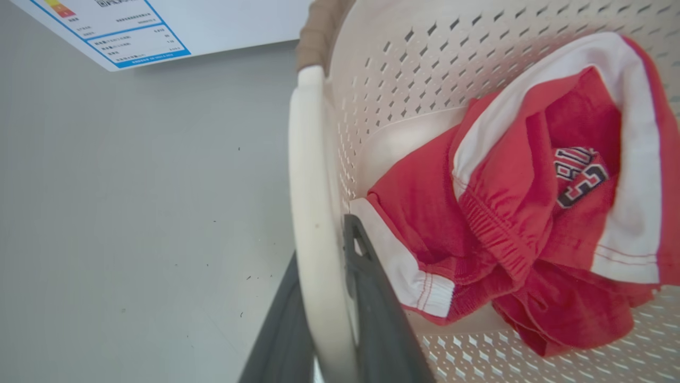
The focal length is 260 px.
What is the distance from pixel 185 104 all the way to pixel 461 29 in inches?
9.87

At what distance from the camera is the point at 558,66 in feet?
0.473

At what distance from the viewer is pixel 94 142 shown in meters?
0.259

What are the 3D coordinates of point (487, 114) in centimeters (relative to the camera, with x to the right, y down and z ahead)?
(9.5, -4.5, 16.4)

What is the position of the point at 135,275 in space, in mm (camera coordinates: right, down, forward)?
(-190, 84, 239)

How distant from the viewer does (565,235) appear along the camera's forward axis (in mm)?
154

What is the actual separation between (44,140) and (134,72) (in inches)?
4.81

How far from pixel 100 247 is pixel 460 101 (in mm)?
347

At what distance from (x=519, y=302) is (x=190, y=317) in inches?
10.55

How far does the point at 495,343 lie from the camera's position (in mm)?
184

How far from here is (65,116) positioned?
26.5 centimetres

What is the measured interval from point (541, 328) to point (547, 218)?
8.0cm

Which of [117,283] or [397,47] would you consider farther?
[117,283]

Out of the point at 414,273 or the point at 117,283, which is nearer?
the point at 414,273

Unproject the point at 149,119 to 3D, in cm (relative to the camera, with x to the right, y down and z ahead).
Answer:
(-19.0, -6.7, 25.9)

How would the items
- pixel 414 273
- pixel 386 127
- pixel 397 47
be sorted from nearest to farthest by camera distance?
pixel 397 47 → pixel 414 273 → pixel 386 127

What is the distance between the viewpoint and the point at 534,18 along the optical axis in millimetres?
135

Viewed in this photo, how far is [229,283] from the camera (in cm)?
23.6

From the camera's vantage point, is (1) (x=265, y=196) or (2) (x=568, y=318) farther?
(1) (x=265, y=196)

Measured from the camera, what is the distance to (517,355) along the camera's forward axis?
0.176 m

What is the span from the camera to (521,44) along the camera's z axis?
15.1 centimetres

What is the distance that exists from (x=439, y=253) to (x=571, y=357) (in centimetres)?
11.3

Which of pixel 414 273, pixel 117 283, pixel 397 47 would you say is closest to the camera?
pixel 397 47
